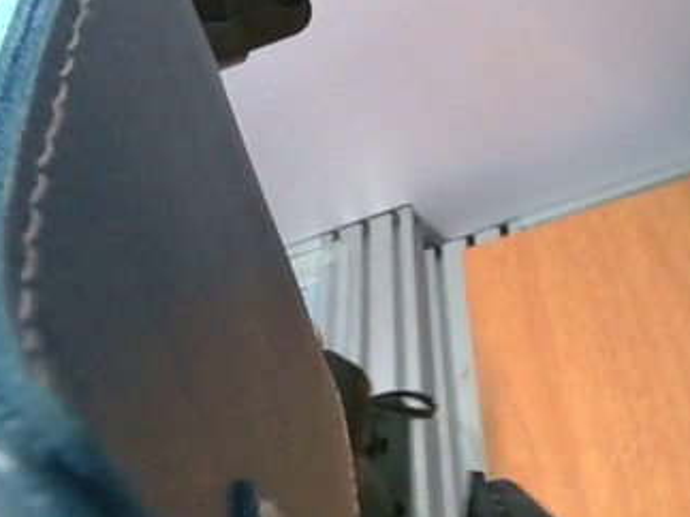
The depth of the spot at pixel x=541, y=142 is 713 mm.
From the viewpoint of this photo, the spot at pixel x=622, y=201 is 659 mm away.
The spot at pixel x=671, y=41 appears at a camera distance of 648 mm.
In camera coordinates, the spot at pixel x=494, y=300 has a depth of 645 mm.
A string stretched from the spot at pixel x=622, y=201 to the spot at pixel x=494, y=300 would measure 127 mm.
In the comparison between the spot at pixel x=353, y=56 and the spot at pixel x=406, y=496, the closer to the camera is the spot at pixel x=406, y=496.
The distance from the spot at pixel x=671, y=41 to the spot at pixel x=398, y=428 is 360 mm.
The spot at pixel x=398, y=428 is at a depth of 585 mm.
